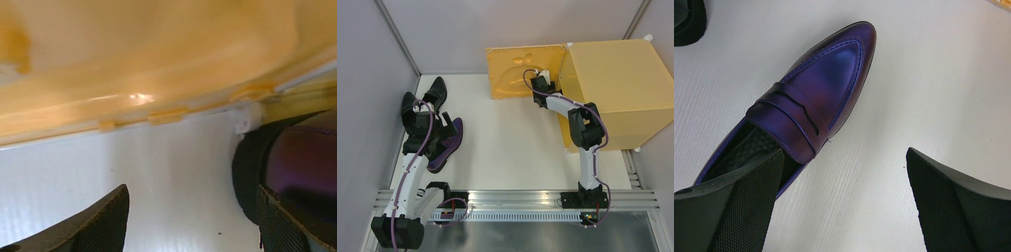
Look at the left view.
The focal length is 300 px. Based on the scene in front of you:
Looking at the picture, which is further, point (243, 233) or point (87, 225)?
point (243, 233)

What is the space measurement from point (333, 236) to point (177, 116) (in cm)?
12.5

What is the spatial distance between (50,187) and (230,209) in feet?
0.377

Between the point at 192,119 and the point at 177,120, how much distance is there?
0.012 metres

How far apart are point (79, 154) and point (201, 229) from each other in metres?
0.091

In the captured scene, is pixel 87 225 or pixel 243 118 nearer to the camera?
pixel 87 225

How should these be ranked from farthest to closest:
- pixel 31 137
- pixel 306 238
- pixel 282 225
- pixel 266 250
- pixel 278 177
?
pixel 31 137 > pixel 278 177 > pixel 266 250 > pixel 282 225 > pixel 306 238

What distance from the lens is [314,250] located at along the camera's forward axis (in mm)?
71

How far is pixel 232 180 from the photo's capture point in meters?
0.203

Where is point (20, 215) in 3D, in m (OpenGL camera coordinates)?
(-0.085, -0.052, -0.178)

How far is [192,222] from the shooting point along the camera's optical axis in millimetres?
195

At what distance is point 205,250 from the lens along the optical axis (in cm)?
19.4

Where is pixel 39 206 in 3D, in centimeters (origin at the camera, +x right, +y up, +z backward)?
(-7.5, -4.8, -18.0)

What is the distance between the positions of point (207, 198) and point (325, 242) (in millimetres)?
127

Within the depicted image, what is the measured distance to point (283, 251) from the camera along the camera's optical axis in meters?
0.097

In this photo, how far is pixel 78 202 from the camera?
0.603ft

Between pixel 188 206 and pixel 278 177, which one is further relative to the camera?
pixel 188 206

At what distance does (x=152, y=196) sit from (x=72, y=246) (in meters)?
0.112

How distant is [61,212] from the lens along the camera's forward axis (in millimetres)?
182

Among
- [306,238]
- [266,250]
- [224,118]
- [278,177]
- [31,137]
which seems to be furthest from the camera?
[224,118]

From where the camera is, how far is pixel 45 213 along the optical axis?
180mm

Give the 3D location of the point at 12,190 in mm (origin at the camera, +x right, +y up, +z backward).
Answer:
(-89, -37, -179)

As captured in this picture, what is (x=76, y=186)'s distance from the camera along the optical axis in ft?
0.606
